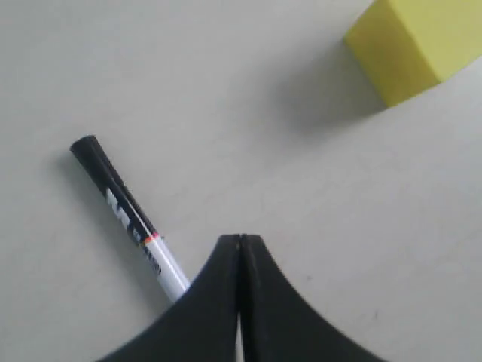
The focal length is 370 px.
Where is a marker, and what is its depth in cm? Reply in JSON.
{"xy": [129, 215], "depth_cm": 22.5}
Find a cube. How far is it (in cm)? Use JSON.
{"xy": [418, 41], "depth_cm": 20.6}
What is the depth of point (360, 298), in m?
0.251
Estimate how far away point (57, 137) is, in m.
0.241
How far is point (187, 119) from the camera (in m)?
0.249
